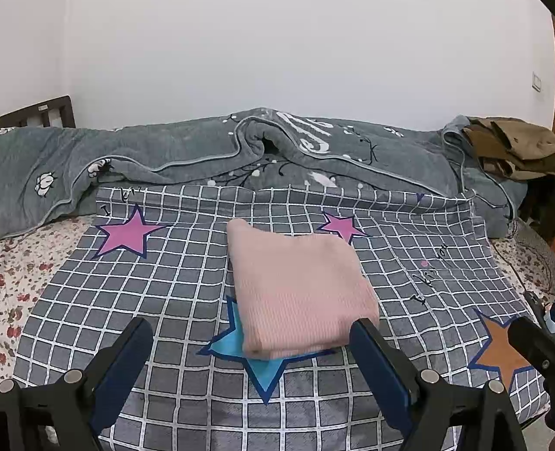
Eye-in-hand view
### Which is the more distant of the pink garment and the spot at [356, 430]? Answer in a sentence.
I'd go with the pink garment.

### Point to a grey checked sheet.
[177, 294]

